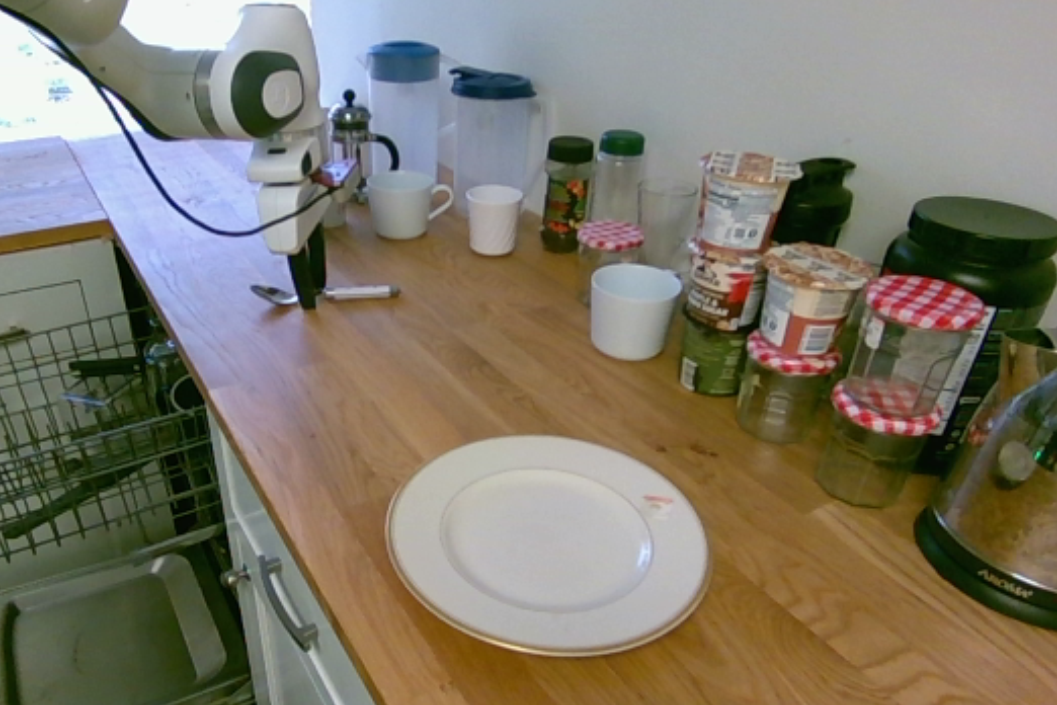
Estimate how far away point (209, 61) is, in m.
0.782
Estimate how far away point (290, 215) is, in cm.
87.3
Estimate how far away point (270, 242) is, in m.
0.890
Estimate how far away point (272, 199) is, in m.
0.871
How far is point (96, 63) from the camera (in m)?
0.739
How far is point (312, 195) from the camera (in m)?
0.952
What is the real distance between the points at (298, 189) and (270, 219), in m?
0.047
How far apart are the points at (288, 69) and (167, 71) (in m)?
0.124
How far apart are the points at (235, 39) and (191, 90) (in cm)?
7.1
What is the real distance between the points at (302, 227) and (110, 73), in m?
0.253
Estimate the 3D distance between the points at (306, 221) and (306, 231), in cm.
1.2
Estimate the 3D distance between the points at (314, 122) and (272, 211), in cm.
11.6
